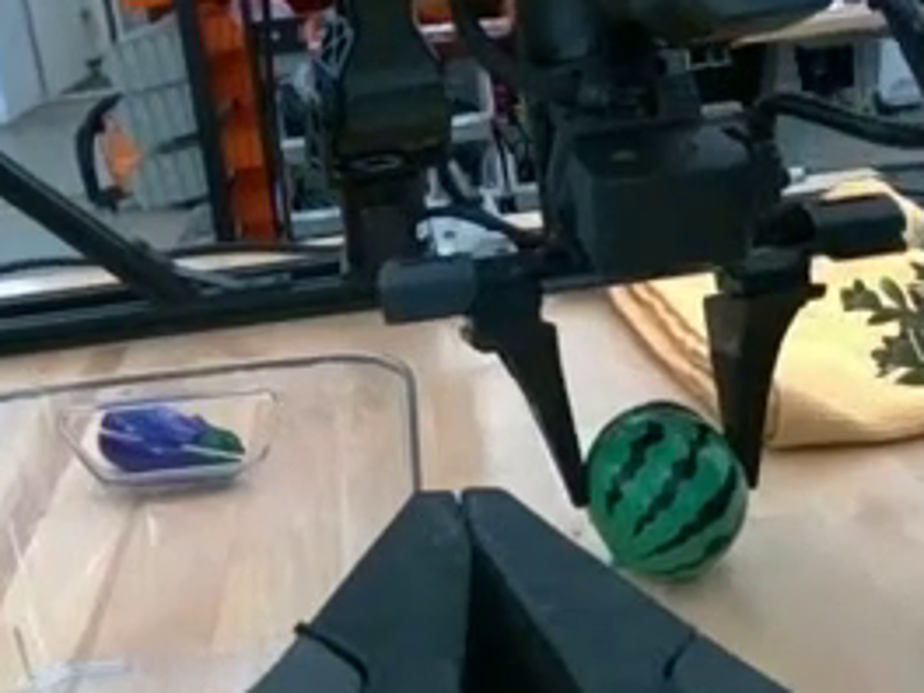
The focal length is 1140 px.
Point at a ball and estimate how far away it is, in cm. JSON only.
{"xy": [663, 484], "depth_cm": 39.3}
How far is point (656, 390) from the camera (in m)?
0.545
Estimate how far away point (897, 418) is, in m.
0.467
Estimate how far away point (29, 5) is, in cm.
438.0
